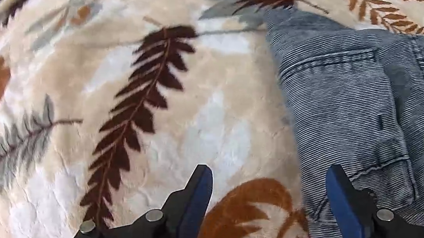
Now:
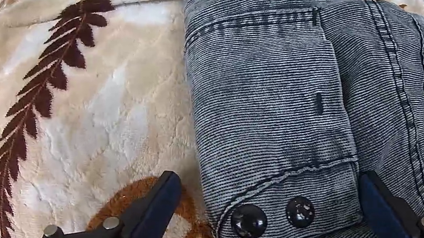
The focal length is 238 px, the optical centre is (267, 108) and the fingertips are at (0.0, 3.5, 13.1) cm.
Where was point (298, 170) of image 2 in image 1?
[367, 170]
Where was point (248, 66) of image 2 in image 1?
[334, 98]
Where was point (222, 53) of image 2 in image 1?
[315, 87]
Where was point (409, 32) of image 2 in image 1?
out of view
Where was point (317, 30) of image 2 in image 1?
[377, 66]
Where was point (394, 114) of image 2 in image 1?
out of view
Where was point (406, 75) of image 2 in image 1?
out of view
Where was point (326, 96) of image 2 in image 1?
[384, 116]
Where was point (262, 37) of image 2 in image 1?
[340, 74]
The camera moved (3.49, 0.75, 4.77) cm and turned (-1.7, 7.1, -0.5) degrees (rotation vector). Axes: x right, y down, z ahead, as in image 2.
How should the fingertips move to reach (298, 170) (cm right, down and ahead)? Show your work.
Match in image 1: (367, 170)
Lens distortion: too large to triangulate
Estimated depth ~ 9.8 cm
Right of the camera = (x - centre x) * depth / focal length = (298 - 267) * 9.8 / 238 = 1.3 cm
Down from the camera = (y - centre y) * depth / focal length = (170 - 108) * 9.8 / 238 = 2.6 cm
From the fingertips = (right, down, depth) - fingertips = (1.3, 2.6, 9.8) - (0.0, 3.5, 13.1) = (1.3, -0.9, -3.3) cm
If I closed now, would that point be between the fingertips? maybe
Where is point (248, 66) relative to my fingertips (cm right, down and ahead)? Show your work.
Match in image 1: (334, 98)
Lens distortion: small
Without the rotation = (334, 98) rotated by (1.7, -7.1, 0.5) degrees = (303, 92)
Shift in x = 303 - 248 = 55 px
Pixels from centre = 303 - 267 = 36 px
Depth = (focal length * move right - pixels from centre * move ahead) / shift = (238 * 3.49 - 36 * 4.77) / 55 = (830.62 - 171.72) / 55 = 658.9 / 55 = 12.0 cm
Right of the camera = (x - centre x) * depth / focal length = (248 - 267) * 12.0 / 238 = -1.0 cm
Down from the camera = (y - centre y) * depth / focal length = (66 - 108) * 12.0 / 238 = -2.1 cm
From the fingertips = (right, down, depth) - fingertips = (-1.0, -2.1, 12.0) - (0.0, 3.5, 13.1) = (-1.0, -5.6, -1.1) cm
If I closed now, would that point be between the fingertips? no
